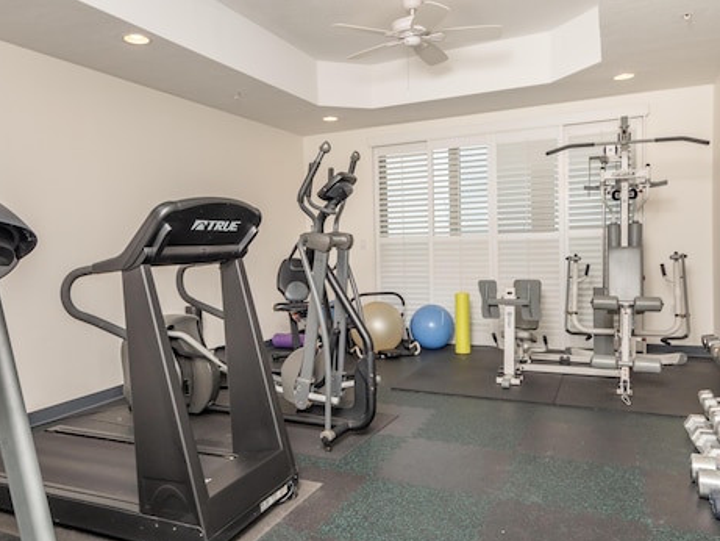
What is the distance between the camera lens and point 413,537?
2159mm

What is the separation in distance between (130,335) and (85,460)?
110 centimetres

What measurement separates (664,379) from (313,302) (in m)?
3.17

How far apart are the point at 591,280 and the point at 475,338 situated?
1418 mm

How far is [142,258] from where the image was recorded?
2.02 metres

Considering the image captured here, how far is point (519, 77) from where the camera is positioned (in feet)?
16.0

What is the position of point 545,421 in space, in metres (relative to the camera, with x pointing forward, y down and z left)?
(3.50, 1.02, -1.26)

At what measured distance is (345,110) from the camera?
5.59 m

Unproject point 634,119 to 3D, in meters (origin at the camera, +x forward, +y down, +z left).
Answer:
(5.25, -1.51, -2.77)

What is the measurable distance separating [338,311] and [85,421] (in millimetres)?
1784

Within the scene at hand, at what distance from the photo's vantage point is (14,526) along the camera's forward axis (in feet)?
7.71

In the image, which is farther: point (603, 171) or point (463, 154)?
point (463, 154)

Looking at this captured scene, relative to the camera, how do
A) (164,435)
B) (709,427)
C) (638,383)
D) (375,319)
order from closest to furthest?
(164,435)
(709,427)
(638,383)
(375,319)

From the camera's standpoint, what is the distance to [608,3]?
129 inches

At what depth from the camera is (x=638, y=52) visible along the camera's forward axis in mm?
4068

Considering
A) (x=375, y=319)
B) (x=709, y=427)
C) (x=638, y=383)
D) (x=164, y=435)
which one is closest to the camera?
(x=164, y=435)

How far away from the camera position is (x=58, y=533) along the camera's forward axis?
2.27 metres

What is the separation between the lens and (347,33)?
462 cm

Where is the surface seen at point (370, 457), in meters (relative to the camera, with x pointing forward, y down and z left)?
(3.01, 1.08, -0.06)

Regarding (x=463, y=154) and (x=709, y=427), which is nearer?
(x=709, y=427)

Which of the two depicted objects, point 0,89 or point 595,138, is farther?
point 595,138

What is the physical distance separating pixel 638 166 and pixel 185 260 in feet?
15.4

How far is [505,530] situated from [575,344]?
3741 mm
